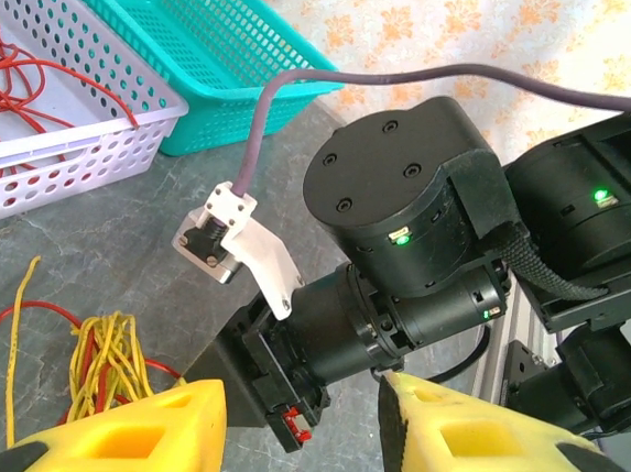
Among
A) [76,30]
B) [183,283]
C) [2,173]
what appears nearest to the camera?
[2,173]

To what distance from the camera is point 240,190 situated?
0.696ft

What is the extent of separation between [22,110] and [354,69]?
1.679 feet

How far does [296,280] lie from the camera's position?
0.834 ft

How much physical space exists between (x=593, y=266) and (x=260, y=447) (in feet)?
0.739

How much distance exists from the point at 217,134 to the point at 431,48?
15.49 inches

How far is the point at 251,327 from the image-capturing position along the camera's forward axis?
211 mm

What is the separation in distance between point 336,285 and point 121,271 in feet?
0.586

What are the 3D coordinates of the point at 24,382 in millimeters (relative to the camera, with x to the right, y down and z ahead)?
(-165, 83, 237)

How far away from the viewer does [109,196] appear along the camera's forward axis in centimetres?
35.4

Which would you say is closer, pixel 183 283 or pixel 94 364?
pixel 94 364

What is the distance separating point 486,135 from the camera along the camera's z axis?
0.670 m

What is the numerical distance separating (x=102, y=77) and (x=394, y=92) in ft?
1.523

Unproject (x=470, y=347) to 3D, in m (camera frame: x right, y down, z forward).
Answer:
(0.174, 0.125, 0.493)

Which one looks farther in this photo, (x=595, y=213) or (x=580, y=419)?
(x=580, y=419)

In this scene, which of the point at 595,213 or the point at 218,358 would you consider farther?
the point at 218,358

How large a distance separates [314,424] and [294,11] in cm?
69.4

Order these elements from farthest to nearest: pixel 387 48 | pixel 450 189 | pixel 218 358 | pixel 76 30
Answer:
pixel 387 48, pixel 76 30, pixel 218 358, pixel 450 189

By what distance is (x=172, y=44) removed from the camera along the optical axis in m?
0.572

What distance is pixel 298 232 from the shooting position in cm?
46.1

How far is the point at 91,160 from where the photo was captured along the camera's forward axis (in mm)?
311

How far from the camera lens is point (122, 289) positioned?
12.07 inches

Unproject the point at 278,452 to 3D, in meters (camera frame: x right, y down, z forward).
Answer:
(-0.026, 0.147, 0.292)
